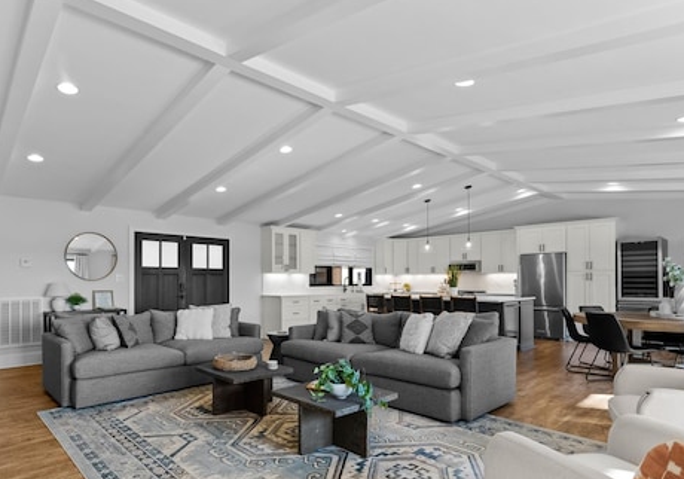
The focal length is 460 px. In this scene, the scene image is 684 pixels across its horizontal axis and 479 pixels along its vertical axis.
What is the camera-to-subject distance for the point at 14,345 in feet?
18.2

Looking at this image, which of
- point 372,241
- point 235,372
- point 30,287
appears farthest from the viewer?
point 372,241

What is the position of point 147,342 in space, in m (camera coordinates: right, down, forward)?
(-2.08, 1.11, 4.63)

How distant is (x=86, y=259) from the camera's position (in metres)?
6.34

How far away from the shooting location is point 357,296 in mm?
10137

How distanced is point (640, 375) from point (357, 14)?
2866 mm

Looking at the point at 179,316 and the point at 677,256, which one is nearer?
the point at 179,316

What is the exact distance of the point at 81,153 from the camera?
4.71 meters

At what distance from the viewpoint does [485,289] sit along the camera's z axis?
403 inches

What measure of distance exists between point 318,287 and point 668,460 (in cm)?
858

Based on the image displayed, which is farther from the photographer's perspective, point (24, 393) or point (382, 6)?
point (24, 393)

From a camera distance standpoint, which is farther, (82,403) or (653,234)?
(653,234)

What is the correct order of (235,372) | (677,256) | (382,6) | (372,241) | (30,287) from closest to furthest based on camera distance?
(382,6) → (235,372) → (30,287) → (677,256) → (372,241)

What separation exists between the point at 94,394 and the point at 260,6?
340cm

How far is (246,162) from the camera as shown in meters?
5.34

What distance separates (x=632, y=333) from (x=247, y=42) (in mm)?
6384

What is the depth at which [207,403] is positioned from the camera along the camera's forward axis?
3971 mm

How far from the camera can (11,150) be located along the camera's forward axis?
4147 millimetres

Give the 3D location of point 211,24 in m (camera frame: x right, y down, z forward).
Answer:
(-0.89, -1.43, 3.11)

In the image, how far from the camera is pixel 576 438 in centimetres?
339

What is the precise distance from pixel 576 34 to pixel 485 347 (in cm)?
232

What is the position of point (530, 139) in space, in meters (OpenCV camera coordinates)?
(2.10, -1.12, 5.56)

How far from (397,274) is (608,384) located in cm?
624
